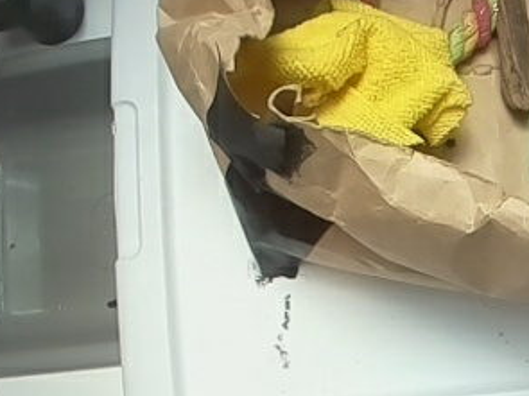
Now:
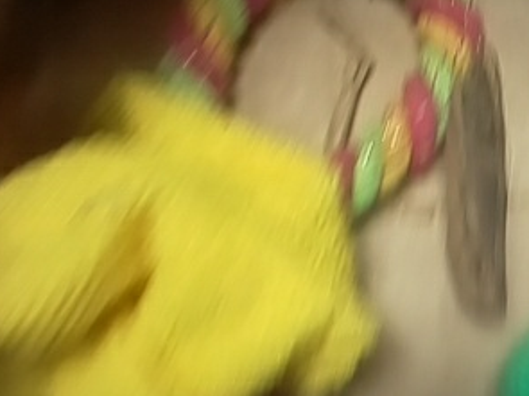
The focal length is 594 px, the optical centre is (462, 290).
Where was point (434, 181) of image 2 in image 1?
[490, 52]
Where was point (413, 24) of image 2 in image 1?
out of view
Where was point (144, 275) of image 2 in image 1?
[365, 65]
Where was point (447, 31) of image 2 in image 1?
out of view
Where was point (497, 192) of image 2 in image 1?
[526, 54]
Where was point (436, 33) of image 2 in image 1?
out of view
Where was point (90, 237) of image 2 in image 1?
[347, 41]
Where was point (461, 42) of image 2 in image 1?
out of view
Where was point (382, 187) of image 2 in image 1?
[464, 52]
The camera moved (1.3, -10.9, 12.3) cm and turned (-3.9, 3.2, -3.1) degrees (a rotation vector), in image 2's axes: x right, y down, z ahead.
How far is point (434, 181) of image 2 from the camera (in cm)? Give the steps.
Match in image 1: (490, 52)
Lens distortion: small
With the camera's turn undone = (490, 52) rotated by (3.9, -3.2, 3.1) degrees = (471, 5)
Disparity in y = 5 - 181 = -176 px
Pixels from centre = 5 - 290 = -285 px
Depth = (focal length × move down - pixels from centre × move ahead) / disparity = (594 × (-10.9) - (-285) × 12.3) / (-176) = (-6474.6 - (-3505.5)) / (-176) = -2969.1 / (-176) = 16.9 cm
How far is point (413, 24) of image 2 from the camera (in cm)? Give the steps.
Match in image 1: out of view, so can't triangulate
Depth ≈ 17.2 cm
